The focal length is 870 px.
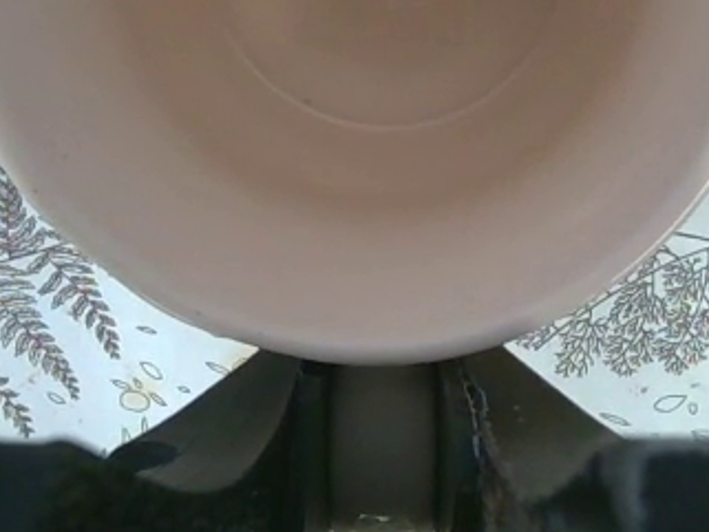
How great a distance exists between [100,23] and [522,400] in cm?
6.6

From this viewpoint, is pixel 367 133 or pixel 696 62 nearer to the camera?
pixel 696 62

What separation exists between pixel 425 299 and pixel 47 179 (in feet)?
0.138

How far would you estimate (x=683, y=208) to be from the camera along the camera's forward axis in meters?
0.086

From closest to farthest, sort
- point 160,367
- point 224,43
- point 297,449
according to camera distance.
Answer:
point 297,449, point 224,43, point 160,367

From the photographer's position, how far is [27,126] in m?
0.091

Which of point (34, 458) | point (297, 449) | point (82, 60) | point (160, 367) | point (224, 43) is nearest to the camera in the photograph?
point (34, 458)

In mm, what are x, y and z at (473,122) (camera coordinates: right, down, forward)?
(17, -20, 120)

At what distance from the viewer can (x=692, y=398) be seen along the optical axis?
0.756ft

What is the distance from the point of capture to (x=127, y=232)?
0.094 meters

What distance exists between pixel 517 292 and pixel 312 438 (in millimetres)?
27

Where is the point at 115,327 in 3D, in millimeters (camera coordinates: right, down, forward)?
(-64, 16, 236)

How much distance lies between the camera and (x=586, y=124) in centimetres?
10.2

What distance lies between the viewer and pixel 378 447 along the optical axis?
0.355 ft

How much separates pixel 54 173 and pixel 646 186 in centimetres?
6.2

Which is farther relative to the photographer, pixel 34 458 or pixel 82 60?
pixel 82 60

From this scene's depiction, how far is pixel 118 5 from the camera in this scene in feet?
0.349

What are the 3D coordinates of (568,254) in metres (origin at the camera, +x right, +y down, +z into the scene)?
(0.023, -0.001, 0.092)

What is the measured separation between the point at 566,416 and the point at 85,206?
0.178 ft

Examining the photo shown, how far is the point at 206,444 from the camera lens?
0.079 m

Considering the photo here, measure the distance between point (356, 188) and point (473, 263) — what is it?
0.074 ft

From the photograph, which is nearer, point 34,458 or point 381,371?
point 34,458

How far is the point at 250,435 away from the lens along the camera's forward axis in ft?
0.269
